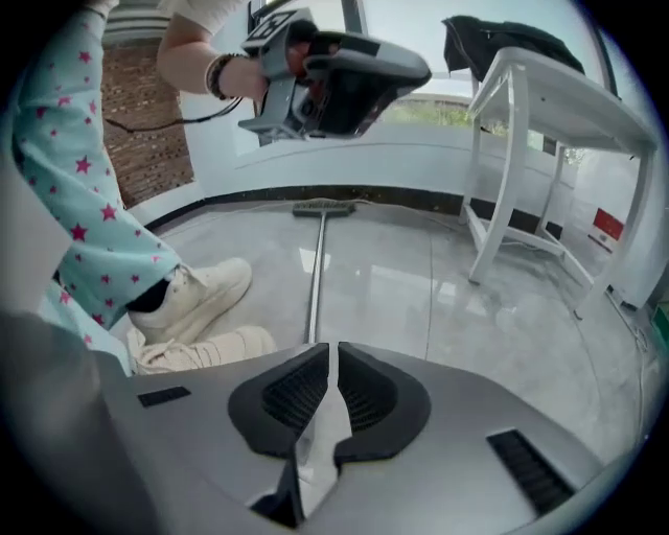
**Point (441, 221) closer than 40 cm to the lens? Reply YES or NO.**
NO

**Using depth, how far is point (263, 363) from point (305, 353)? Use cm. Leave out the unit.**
2.6

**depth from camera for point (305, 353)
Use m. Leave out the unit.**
0.087

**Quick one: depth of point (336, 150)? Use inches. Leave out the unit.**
25.3

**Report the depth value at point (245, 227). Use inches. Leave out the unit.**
23.4

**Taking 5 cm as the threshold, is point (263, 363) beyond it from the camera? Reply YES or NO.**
YES

